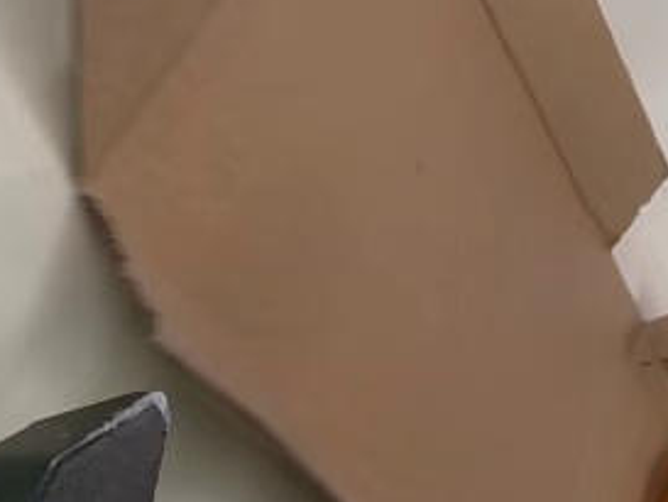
Tell me how far into the scene pixel x=537, y=89 sits, measured from the camera. (in meters)
=> ~0.329 meters
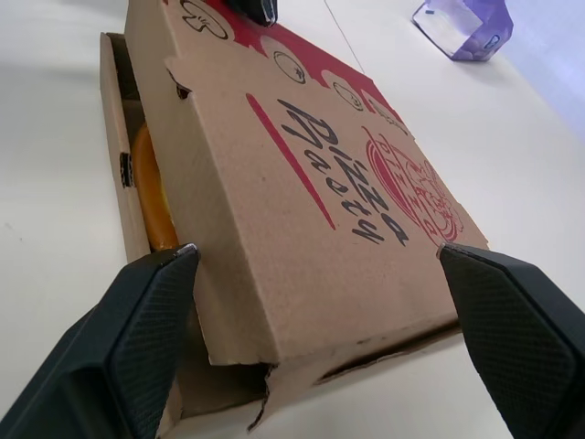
Tell me how far into the scene pixel x=391, y=209 sits, measured from the camera. (in meters)
=> ~0.156 meters
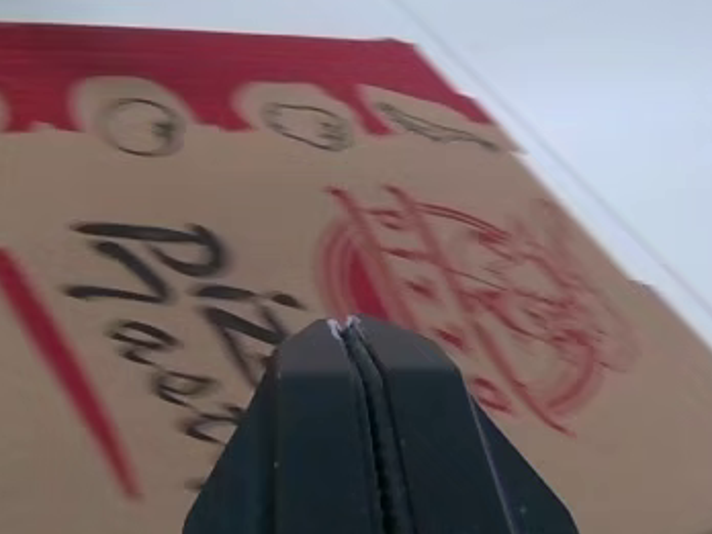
Tell me how far into the scene pixel x=404, y=258 sits, measured from the camera. (in meters)
=> ~0.188 meters
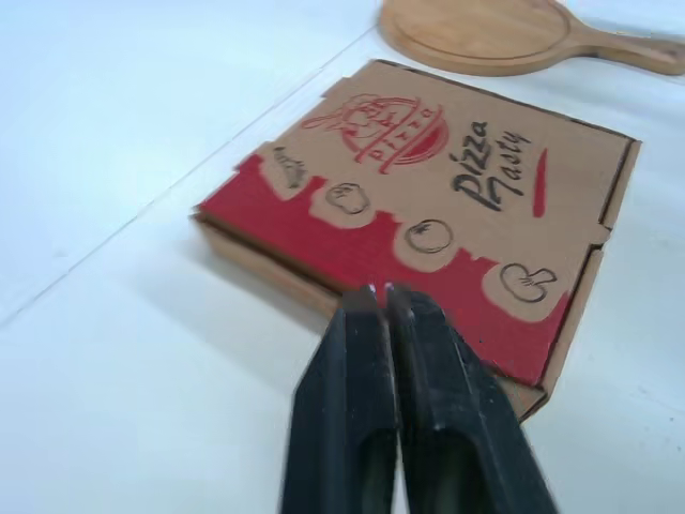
Tell me how far into the scene pixel x=476, y=379 sits, measured from the camera. (in meters)
=> ~0.064 meters
